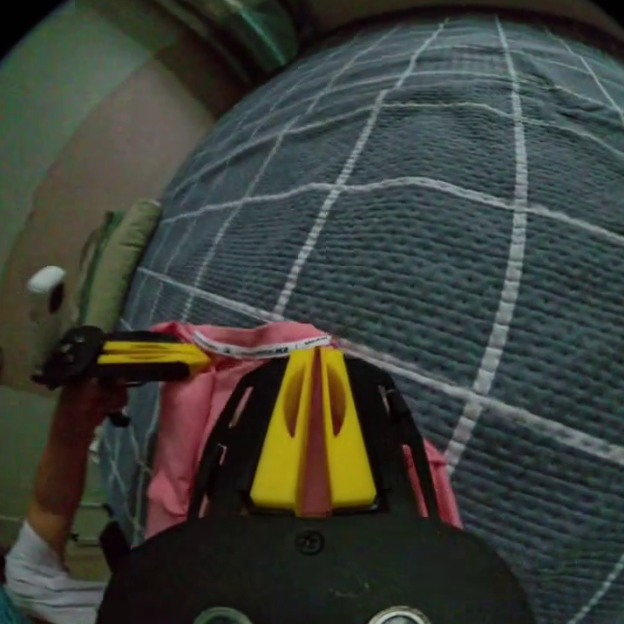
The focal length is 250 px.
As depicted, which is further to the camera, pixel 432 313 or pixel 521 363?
pixel 432 313

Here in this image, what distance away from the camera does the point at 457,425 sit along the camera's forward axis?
0.124 metres

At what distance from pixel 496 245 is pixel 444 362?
0.324 ft

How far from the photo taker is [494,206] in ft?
0.520

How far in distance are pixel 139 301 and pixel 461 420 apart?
70.9 centimetres

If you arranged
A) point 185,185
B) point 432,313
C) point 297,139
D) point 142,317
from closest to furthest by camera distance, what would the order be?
point 432,313 → point 297,139 → point 142,317 → point 185,185

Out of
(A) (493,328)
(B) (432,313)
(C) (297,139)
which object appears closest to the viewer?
(A) (493,328)

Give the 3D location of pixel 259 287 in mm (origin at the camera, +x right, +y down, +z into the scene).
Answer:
(-57, -28, 265)

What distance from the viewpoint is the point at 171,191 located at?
83.4 centimetres

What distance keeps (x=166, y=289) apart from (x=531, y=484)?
0.564 metres

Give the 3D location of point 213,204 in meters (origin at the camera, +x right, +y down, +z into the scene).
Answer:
(-0.193, -0.217, 0.449)

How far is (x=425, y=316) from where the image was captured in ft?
0.528

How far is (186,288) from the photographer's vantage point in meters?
0.375

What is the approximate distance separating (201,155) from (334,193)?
826 mm

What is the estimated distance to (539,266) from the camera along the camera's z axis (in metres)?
0.127

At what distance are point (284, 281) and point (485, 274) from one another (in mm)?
180

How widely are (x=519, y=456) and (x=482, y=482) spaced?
29mm

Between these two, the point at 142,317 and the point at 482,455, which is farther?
the point at 142,317

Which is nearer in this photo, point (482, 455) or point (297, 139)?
point (482, 455)

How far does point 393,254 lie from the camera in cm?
19.2

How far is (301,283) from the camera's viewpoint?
0.766ft

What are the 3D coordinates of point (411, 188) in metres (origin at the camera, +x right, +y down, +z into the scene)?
(0.090, -0.118, 0.206)

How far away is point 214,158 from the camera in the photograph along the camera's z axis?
0.632 meters
